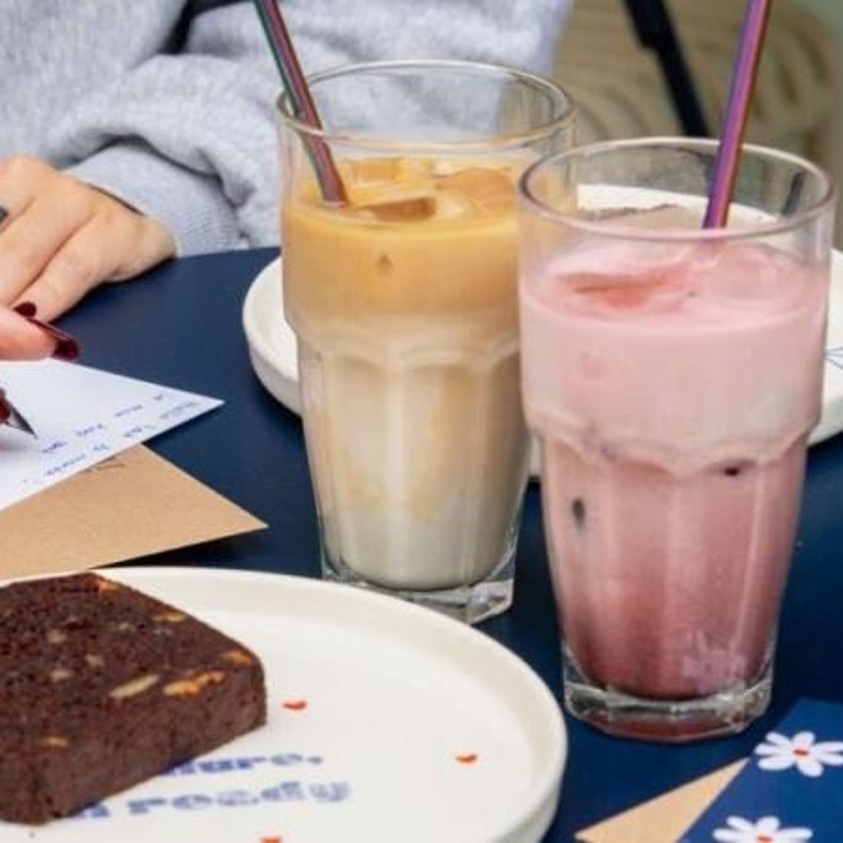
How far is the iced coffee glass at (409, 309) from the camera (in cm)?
93.5
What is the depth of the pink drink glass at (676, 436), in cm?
85.7
